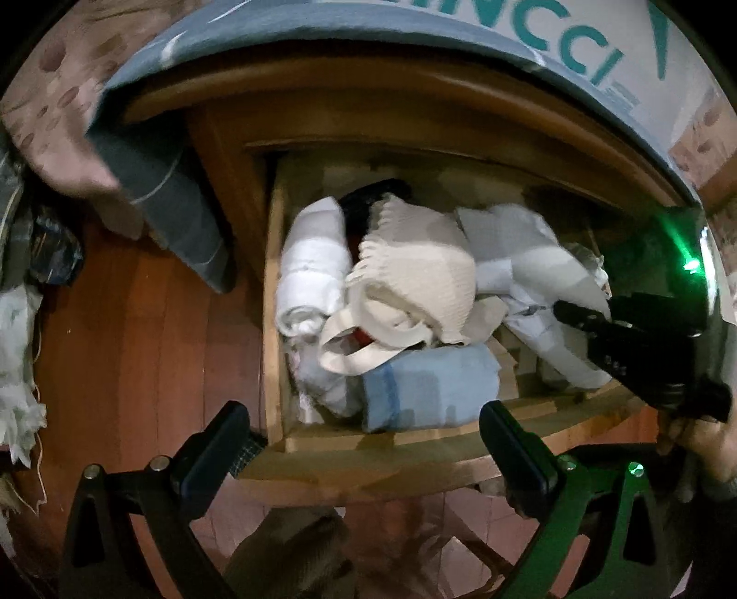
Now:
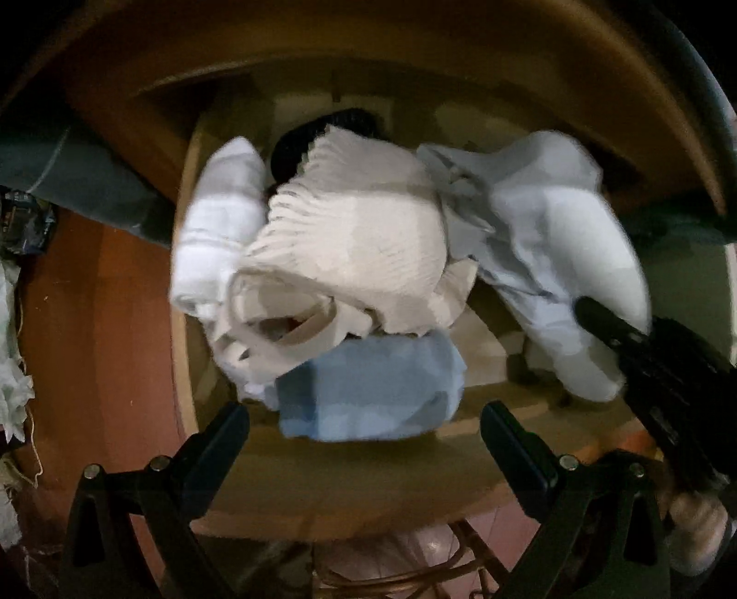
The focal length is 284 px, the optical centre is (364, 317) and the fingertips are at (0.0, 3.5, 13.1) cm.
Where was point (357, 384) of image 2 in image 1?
[423, 381]
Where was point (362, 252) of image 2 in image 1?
[426, 282]
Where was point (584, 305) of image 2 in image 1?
[560, 308]
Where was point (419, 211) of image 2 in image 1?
[459, 255]
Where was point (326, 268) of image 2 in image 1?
[403, 292]
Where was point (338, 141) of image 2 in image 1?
[397, 205]
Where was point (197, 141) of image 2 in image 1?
[279, 196]
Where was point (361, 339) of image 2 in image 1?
[423, 349]
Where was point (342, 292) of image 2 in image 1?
[415, 310]
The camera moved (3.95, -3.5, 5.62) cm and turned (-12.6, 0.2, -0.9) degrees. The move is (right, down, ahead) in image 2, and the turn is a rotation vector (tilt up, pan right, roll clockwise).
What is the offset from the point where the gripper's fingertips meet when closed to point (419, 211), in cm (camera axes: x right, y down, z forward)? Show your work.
In image 1: (459, 255)
Lens distortion: too large to triangulate
Estimated depth ≈ 13.5 cm
Right of the camera ≈ 2.8 cm
Down from the camera ≈ -5.4 cm
Offset = (right, down, depth) − fingertips = (2.8, -5.4, 13.5) − (0.0, 3.5, 13.1) = (2.8, -8.9, 0.4) cm
Between the fingers? no
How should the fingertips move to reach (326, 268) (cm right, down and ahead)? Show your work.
In image 1: (403, 292)
Lens distortion: small
Without the rotation = (403, 292) rotated by (12.6, -0.2, 0.9) degrees = (405, 227)
Parallax in x = 405 − 326 = 79 px
Pixels from centre = 405 − 364 = 41 px
Depth = (focal length × move right − pixels from centre × move ahead) ÷ parallax = (284 × 3.95 − 41 × 5.62) ÷ 79 = (1121.8 − 230.42) ÷ 79 = 891.38 ÷ 79 = 11.3 cm
Right of the camera = (x − centre x) × depth ÷ focal length = (326 − 364) × 11.3 ÷ 284 = -1.5 cm
Down from the camera = (y − centre y) × depth ÷ focal length = (268 − 317) × 11.3 ÷ 284 = -1.9 cm
Offset = (right, down, depth) − fingertips = (-1.5, -1.9, 11.3) − (0.0, 3.5, 13.1) = (-1.5, -5.4, -1.8) cm
Between the fingers? no
